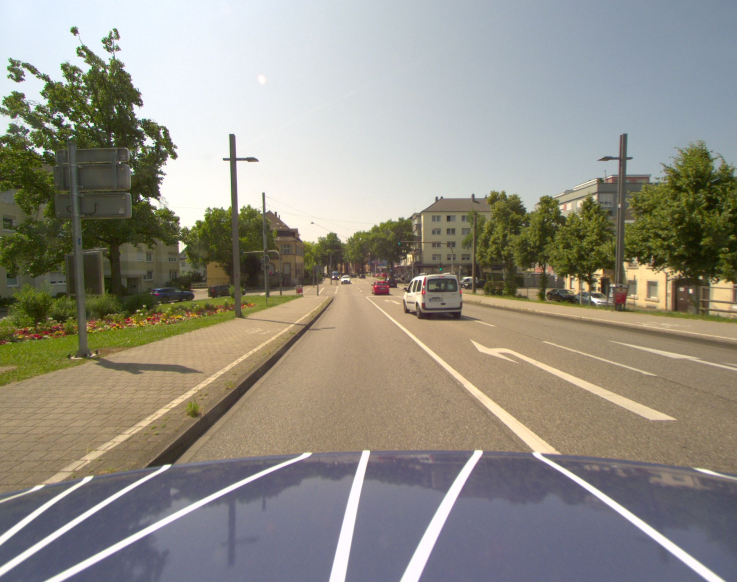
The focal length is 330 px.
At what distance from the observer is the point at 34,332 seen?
10566 mm

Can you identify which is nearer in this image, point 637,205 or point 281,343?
point 281,343

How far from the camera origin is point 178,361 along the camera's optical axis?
669 cm

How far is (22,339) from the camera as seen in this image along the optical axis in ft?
31.2

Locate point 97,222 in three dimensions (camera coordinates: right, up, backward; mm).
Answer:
(-5244, 1318, -6365)

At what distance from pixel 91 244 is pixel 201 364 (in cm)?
1912

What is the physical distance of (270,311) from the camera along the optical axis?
59.0ft

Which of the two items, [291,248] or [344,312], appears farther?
[291,248]

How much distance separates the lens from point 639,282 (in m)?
31.0

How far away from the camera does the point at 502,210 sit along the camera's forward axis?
34556 mm

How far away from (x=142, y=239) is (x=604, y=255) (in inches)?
1128

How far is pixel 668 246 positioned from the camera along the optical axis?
13833 millimetres

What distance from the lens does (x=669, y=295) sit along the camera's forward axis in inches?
1095

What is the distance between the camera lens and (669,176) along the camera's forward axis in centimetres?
1482

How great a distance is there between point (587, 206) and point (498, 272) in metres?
51.6

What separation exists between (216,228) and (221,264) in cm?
785

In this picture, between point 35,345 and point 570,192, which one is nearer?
point 35,345

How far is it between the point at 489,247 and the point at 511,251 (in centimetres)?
435

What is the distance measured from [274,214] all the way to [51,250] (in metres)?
51.8

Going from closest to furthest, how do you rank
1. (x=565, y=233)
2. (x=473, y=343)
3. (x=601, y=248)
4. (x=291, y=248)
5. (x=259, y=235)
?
(x=473, y=343) → (x=601, y=248) → (x=565, y=233) → (x=259, y=235) → (x=291, y=248)

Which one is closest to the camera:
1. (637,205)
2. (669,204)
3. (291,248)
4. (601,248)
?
(669,204)

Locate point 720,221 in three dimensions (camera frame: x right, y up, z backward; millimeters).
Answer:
(13195, 2622, -12513)

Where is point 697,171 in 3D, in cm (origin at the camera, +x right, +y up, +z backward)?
(1365, 497, -1380)
